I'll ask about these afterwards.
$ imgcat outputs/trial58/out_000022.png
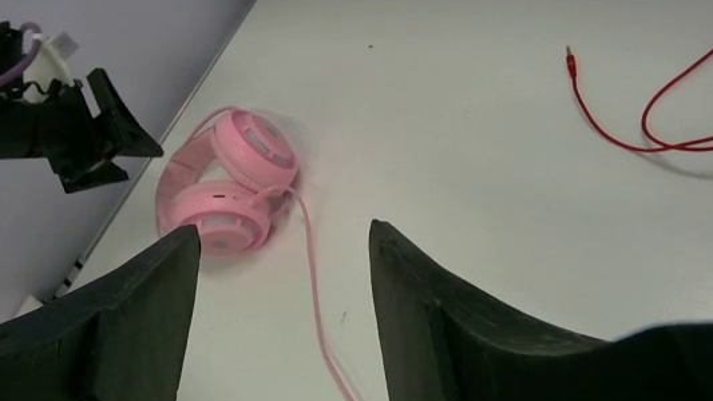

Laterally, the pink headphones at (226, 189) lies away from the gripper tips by 6.7 cm left.
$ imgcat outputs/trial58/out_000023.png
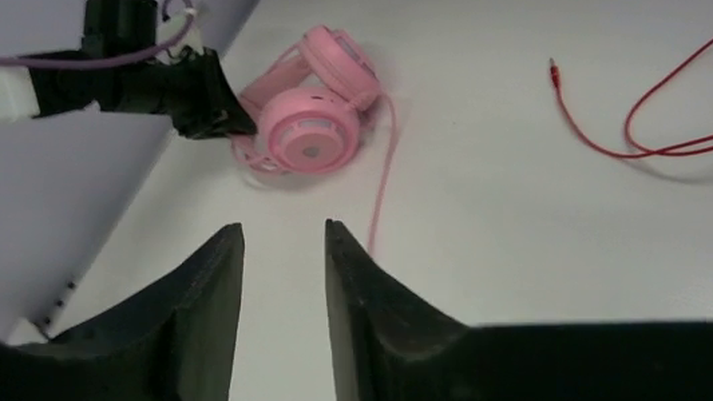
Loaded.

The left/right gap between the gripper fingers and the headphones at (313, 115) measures 1.8 cm right.
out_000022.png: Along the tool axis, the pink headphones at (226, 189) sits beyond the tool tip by 23.4 cm.
